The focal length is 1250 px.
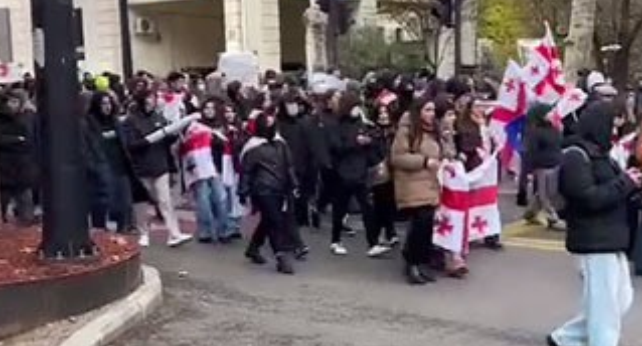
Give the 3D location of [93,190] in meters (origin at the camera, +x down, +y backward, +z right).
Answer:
(0.17, -12.42, -2.25)

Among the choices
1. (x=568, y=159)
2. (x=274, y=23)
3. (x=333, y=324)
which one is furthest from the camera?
(x=274, y=23)

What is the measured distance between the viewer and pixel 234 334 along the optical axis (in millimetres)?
8540

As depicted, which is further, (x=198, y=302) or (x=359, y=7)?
(x=359, y=7)

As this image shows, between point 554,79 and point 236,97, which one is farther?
point 236,97

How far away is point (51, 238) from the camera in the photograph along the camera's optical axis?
29.8ft

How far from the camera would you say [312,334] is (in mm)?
8546

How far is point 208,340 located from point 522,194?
25.1ft

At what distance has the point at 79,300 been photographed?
8.52 m

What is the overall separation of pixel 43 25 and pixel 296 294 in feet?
9.51

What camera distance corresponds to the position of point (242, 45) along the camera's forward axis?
41.4 m

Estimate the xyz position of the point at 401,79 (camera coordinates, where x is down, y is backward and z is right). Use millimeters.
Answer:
(-977, -13162, 842)

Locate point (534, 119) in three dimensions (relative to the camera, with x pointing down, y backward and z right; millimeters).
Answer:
(-573, -13540, 2299)

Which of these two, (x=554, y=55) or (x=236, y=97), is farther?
(x=236, y=97)

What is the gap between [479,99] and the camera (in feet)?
46.5

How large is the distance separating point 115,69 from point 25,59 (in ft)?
13.7

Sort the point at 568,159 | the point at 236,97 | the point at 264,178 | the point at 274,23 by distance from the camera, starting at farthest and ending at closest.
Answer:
the point at 274,23 > the point at 236,97 > the point at 264,178 > the point at 568,159

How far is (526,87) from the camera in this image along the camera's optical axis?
13171 millimetres

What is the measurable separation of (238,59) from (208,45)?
2410 cm

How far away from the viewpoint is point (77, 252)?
29.9 feet

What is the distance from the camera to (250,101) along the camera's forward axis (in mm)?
15508

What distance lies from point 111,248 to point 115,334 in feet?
4.98

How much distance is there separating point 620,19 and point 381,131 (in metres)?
27.7
